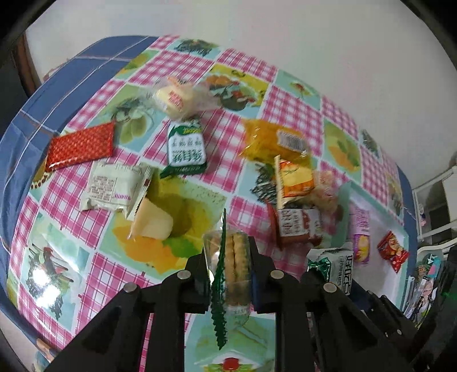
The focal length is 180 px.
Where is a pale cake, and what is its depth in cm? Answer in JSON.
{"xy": [151, 220], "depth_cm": 14.5}
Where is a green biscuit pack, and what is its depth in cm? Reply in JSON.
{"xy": [186, 149], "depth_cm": 18.2}
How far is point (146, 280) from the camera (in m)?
0.150
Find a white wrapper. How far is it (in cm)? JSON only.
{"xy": [114, 186], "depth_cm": 15.6}
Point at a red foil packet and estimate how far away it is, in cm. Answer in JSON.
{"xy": [80, 146], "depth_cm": 16.3}
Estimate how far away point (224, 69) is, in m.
0.273
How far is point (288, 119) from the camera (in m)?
0.270
